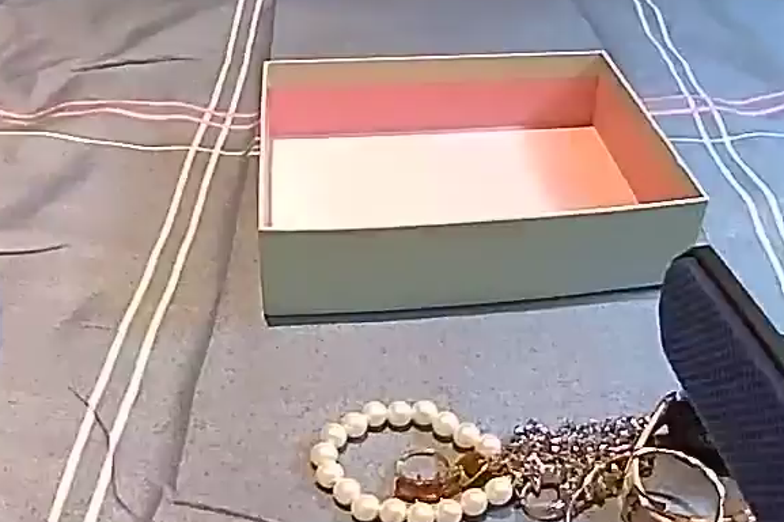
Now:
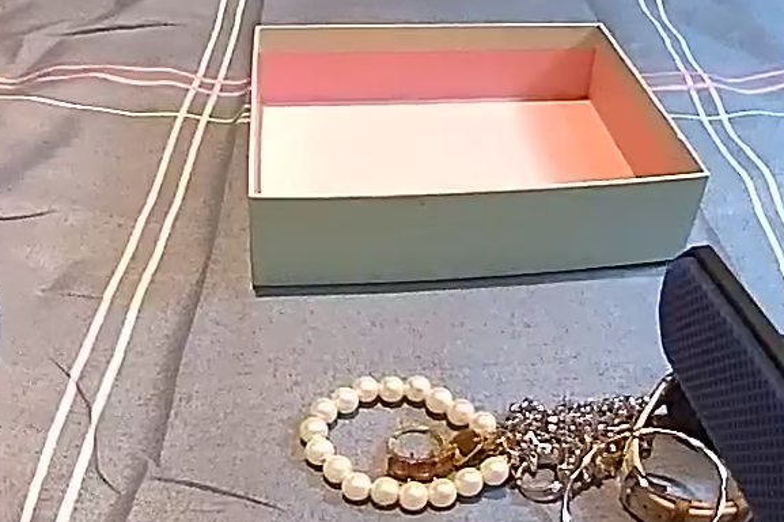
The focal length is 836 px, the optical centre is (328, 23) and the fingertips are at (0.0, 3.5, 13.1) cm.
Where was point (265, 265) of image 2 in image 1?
[277, 295]
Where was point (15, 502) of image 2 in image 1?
out of view
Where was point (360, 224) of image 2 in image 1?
[369, 254]
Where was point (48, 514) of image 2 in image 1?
out of view
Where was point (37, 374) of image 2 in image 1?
[56, 404]
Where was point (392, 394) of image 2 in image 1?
[399, 419]
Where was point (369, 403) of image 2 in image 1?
[377, 427]
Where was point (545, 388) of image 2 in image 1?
[549, 410]
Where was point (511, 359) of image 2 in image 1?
[517, 383]
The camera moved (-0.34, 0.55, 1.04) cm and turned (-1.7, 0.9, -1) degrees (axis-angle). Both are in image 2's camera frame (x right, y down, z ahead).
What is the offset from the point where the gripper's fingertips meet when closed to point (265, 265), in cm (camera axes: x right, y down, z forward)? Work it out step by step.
Match in image 1: (277, 295)
Lens distortion: small
With the camera's turn undone = (277, 295) rotated by (1.7, -0.9, 1) degrees = (260, 267)
Disparity in x = 260 - 265 = -5 px, too small to triangulate
Estimated depth ~ 33.9 cm
Right of the camera ~ -2.6 cm
Down from the camera ~ 10.1 cm
From the fingertips = (right, down, depth) - fingertips = (-2.6, 10.1, 33.9) - (0.0, 3.5, 13.1) = (-2.6, 6.6, 20.8) cm
Between the fingers? no
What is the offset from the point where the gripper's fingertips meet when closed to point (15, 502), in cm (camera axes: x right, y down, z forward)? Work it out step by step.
Match in image 1: out of view, so can't triangulate
Estimated depth ~ 23.6 cm
Right of the camera ~ -10.6 cm
Down from the camera ~ 16.3 cm
From the fingertips = (right, down, depth) - fingertips = (-10.6, 16.3, 23.6) - (0.0, 3.5, 13.1) = (-10.6, 12.8, 10.5) cm
Between the fingers? no
